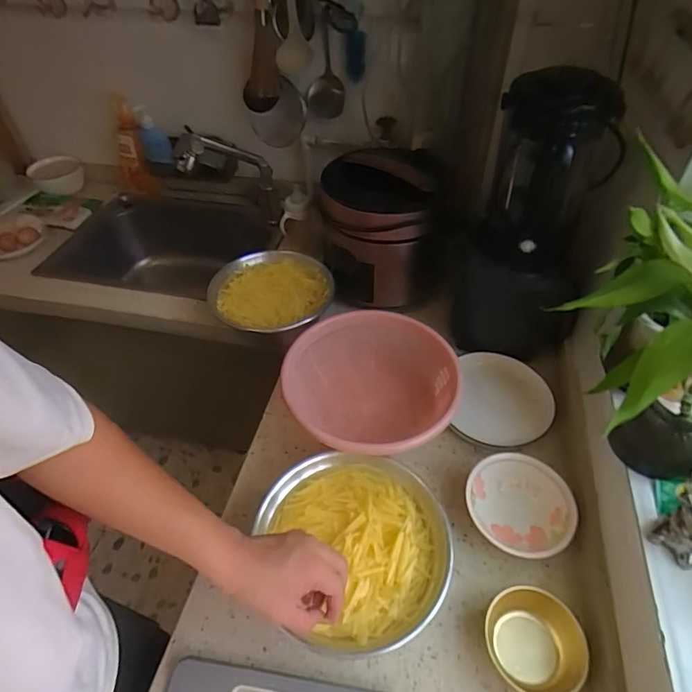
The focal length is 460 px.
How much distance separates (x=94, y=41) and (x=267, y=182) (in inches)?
19.31

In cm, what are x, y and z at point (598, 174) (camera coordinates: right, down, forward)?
(37.4, -25.4, 67.8)

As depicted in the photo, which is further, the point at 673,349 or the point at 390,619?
the point at 390,619

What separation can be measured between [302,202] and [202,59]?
388 millimetres

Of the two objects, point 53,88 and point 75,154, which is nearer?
point 53,88

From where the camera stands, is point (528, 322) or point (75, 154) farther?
point (75, 154)

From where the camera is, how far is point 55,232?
47.43 inches

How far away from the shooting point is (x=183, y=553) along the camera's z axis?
17.62 inches

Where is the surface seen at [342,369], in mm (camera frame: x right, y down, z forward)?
(-7, 43, 856)

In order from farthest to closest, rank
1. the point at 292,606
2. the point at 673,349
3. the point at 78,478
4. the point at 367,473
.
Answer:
1. the point at 367,473
2. the point at 292,606
3. the point at 78,478
4. the point at 673,349

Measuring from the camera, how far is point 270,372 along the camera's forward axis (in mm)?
1034

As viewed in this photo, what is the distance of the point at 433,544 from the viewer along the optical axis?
598 mm

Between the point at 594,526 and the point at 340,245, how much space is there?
63.0 cm

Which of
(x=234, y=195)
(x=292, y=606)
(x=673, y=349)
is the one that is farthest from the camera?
(x=234, y=195)

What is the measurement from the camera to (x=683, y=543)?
492mm

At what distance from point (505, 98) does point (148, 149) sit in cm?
93.4

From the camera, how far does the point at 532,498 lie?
68.6 centimetres

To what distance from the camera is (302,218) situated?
1038 millimetres

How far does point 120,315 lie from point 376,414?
62.0cm

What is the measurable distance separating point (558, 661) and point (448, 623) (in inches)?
5.20

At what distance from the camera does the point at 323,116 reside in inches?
42.60

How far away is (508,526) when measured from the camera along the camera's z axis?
676mm

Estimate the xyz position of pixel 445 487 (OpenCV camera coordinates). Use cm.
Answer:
(16.0, 22.6, 73.5)
